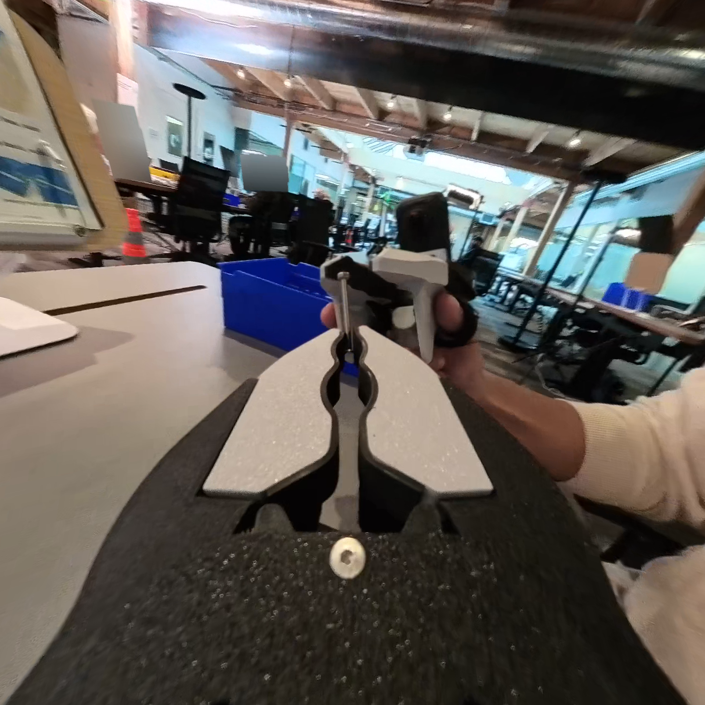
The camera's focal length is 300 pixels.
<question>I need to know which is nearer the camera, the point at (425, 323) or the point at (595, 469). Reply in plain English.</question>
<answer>The point at (425, 323) is in front.</answer>
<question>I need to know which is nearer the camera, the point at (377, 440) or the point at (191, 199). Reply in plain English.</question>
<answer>Pretty sure it's the point at (377, 440).</answer>
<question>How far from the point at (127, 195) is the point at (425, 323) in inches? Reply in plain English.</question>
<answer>About 208.6 inches, straight-line.</answer>
